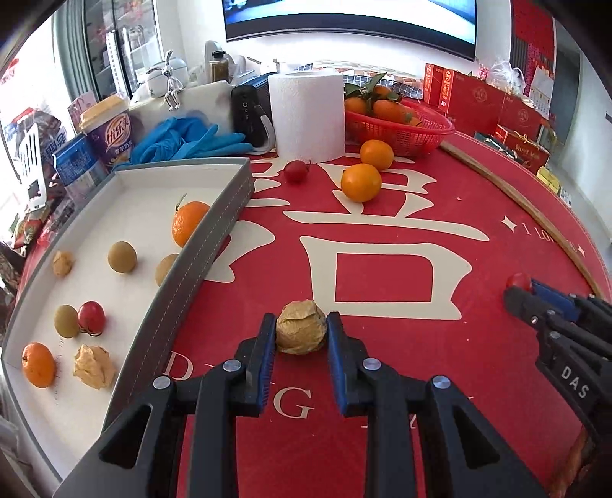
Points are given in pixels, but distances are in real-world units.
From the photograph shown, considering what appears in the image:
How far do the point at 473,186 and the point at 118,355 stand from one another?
0.381m

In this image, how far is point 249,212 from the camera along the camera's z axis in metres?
0.196

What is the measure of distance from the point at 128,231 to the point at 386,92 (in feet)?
1.113

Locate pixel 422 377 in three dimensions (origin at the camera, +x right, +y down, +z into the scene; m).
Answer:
(0.067, 0.064, 0.105)

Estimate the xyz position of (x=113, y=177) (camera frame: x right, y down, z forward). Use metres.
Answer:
(-0.245, -0.110, 0.220)

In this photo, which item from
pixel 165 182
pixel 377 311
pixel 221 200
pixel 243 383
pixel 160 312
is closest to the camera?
pixel 243 383

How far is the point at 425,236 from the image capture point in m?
0.169

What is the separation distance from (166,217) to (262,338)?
0.168 meters

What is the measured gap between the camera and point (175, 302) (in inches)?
4.80

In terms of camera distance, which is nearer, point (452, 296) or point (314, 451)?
point (314, 451)

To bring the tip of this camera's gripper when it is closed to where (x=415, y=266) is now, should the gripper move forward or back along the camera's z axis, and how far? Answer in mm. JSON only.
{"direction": "forward", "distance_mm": 22}

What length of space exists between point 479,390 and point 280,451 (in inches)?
4.60

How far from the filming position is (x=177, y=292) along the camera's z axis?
0.123 metres

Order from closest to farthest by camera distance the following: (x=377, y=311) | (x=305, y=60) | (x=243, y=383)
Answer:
(x=243, y=383) < (x=377, y=311) < (x=305, y=60)

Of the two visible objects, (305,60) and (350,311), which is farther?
(305,60)

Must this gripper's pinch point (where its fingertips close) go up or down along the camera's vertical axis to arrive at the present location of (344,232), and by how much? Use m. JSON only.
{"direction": "up", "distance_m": 0.057}

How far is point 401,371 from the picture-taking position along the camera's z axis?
0.359ft

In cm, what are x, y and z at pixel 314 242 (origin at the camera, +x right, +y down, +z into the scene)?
(1.1, -1.4, 17.0)

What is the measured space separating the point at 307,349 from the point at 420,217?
0.151 m

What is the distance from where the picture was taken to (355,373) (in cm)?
7.5

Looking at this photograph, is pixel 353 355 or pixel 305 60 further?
pixel 305 60

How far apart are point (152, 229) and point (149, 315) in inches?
4.86

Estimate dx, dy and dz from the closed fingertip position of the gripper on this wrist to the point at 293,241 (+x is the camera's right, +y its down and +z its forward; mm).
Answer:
(-5, -49, 41)

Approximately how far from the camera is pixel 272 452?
0.087 metres

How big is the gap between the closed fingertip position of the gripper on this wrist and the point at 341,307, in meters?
0.027

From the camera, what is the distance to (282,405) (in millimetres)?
103

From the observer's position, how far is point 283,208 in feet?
0.643
